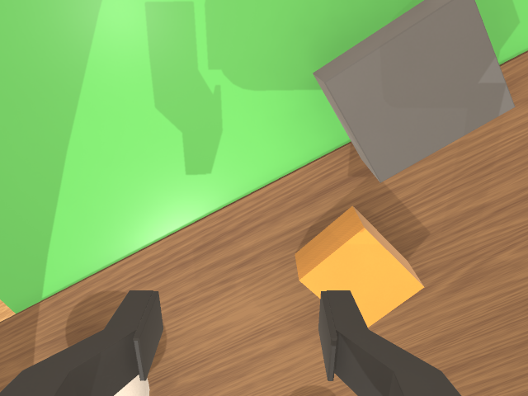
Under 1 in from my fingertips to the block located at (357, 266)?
No.
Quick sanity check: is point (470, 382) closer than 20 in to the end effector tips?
Yes.
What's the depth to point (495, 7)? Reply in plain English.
It's about 6.8 in away.
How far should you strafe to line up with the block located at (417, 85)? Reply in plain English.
Maybe 2.7 in to the right.
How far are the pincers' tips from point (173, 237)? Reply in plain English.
approx 2.8 in
